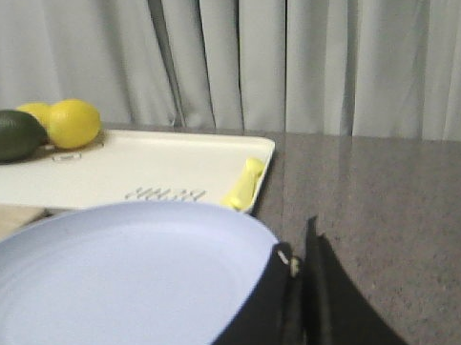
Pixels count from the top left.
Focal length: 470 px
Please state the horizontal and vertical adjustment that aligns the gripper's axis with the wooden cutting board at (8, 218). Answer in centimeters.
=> 26.4 centimeters left, then 14.0 centimeters down.
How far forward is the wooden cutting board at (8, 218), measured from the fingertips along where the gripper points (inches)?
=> About 11.1 inches.
